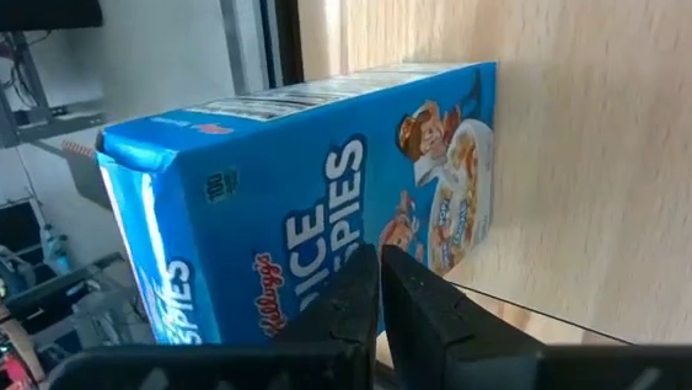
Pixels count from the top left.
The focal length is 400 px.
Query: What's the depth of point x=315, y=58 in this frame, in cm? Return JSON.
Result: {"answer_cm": 25.1}
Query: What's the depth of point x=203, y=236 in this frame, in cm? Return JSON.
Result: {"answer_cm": 7.5}
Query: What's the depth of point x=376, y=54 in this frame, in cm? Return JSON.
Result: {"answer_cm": 17.6}
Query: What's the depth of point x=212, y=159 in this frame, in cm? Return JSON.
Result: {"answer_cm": 7.3}
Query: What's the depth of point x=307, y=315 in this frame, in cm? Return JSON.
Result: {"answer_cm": 6.7}
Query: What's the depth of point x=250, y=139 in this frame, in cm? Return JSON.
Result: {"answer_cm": 7.8}
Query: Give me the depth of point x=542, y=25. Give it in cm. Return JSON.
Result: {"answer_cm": 13.4}
